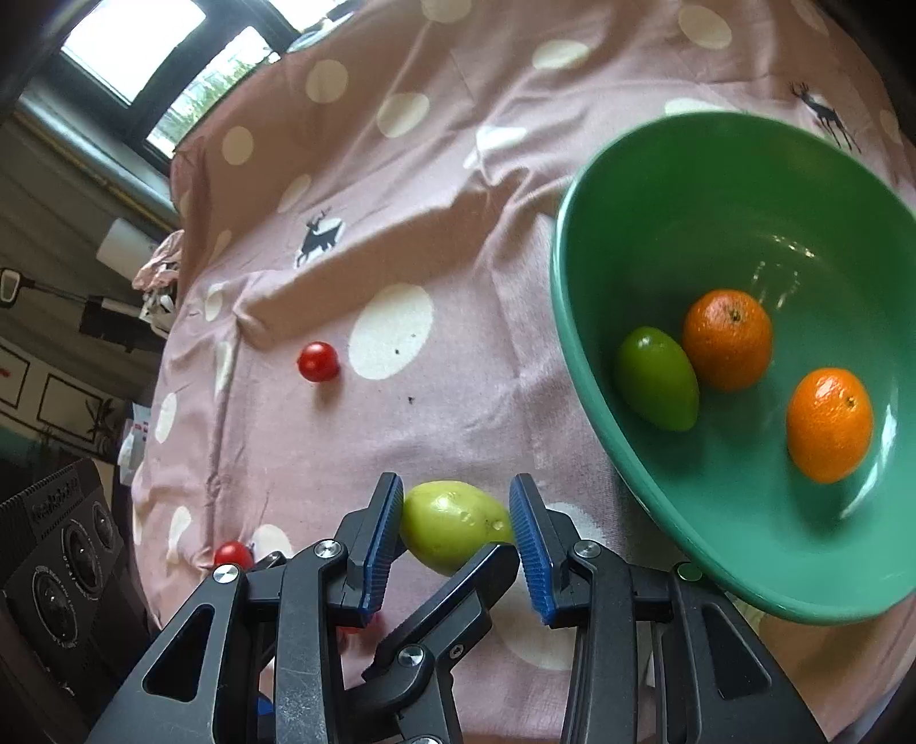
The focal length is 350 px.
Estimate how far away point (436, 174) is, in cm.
26.9
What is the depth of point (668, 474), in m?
0.120
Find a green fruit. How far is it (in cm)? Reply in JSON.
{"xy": [658, 378], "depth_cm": 11.7}
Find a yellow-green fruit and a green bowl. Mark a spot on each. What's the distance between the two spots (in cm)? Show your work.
Yellow-green fruit: pixel (452, 524), depth: about 10.5 cm
Green bowl: pixel (578, 320), depth: about 9.5 cm
Gap in the image plane: about 7.1 cm
Depth gap = 10.5 - 9.5 = 1.0 cm
Straight-line distance = sqrt(gap in the image plane^2 + depth gap^2) = sqrt(7.1^2 + 1.0^2) = 7.2 cm
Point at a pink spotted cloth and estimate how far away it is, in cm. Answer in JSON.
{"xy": [458, 240], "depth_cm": 21.2}
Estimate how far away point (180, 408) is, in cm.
33.9
